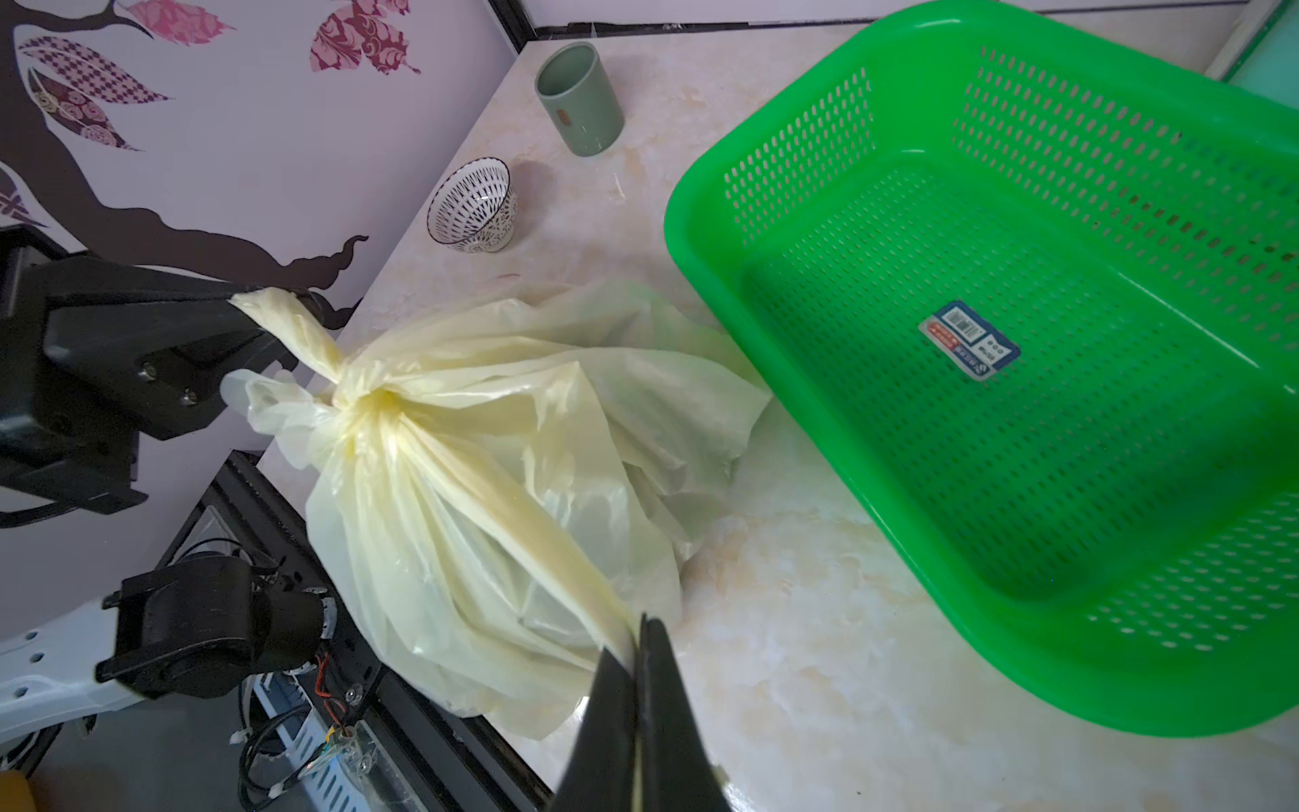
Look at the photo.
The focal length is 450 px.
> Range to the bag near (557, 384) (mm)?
Depth: 163 millimetres.
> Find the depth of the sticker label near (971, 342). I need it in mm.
Maybe 320 millimetres.
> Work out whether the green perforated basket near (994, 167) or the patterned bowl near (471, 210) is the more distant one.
It would be the patterned bowl.
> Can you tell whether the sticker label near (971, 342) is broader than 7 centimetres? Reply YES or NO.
NO
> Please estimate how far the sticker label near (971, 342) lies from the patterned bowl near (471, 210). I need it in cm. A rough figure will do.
Best guess: 53 centimetres.
